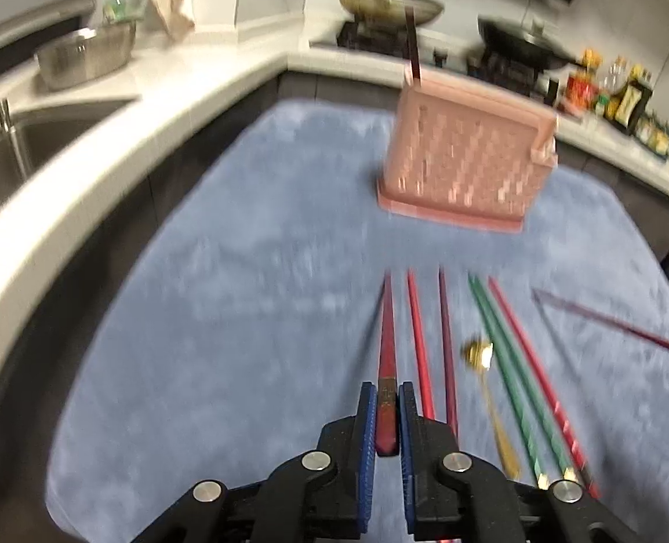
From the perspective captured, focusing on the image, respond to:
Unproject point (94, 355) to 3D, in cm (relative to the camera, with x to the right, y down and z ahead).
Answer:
(-19.8, 6.2, 23.7)

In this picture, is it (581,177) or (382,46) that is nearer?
(581,177)

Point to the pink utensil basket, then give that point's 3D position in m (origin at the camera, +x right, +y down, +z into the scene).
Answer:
(465, 161), at (0.130, -0.115, 0.336)

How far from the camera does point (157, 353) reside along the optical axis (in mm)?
245

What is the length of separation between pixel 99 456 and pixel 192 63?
69.2 centimetres

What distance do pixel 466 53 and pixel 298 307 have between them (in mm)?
1241

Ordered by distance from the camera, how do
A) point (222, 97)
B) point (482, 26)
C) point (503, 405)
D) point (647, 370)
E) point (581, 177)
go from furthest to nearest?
point (482, 26) > point (581, 177) > point (222, 97) > point (647, 370) > point (503, 405)

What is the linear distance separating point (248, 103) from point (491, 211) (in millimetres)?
496

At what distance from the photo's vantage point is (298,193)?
0.396m

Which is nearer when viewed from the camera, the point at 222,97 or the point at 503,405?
the point at 503,405

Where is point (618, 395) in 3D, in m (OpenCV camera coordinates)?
(0.267, 0.116, 0.244)

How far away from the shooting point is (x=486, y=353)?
25.9 centimetres

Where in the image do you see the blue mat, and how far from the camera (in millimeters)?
[213, 364], 245 millimeters

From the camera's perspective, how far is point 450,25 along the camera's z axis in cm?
103.0

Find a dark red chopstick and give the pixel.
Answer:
[386,341]

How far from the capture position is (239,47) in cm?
70.9

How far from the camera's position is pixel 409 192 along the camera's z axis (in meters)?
0.374

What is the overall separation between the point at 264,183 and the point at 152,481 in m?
0.325

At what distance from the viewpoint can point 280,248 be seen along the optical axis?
1.090 feet

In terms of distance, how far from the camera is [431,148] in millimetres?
333

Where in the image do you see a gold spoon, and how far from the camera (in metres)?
(478, 354), 0.258 metres
